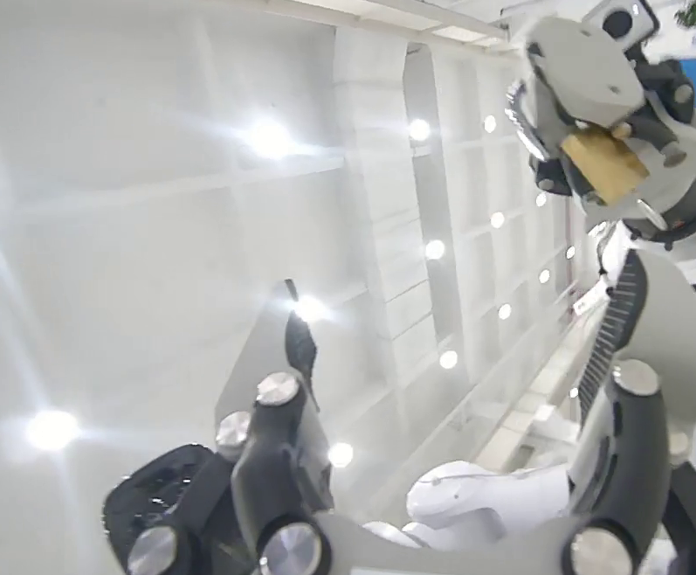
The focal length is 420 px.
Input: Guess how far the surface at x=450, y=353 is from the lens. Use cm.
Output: Approximately 513 centimetres.
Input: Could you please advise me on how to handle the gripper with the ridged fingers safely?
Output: Please keep your hands clear of its fingers and joints while it is powered.
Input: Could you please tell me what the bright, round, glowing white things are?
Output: They are lights on the ceiling.
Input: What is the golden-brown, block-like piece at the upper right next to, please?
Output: Grey and black robotic machinery
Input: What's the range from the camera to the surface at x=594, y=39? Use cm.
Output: About 18 centimetres from the camera.
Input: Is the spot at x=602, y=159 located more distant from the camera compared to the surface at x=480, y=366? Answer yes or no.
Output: No.
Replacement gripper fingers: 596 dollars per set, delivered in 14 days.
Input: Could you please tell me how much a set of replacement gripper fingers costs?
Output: A set of replacement gripper fingers costs 596 dollars.
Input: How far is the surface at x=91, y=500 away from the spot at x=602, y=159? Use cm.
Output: Roughly 391 centimetres in a straight line.
